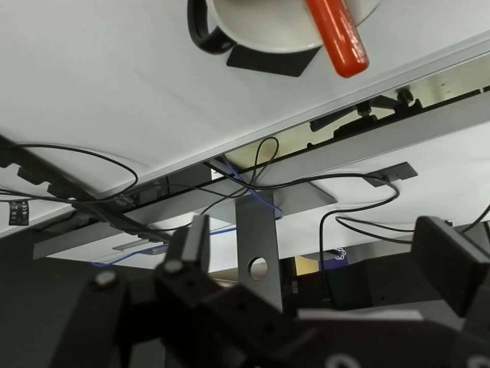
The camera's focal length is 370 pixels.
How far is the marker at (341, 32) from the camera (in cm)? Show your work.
Real span ≈ 1.8 cm
Edge pixels: (322, 41), (355, 27)
Span in pixels = √((355 - 322)² + (41 - 27)²) = 36 px
Depth = focal length · real span / span in pixels = 370 · 1.8 / 36 = 18.5 cm
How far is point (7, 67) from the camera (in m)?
0.35
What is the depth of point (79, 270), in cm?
118.2
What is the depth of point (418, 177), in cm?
64.1
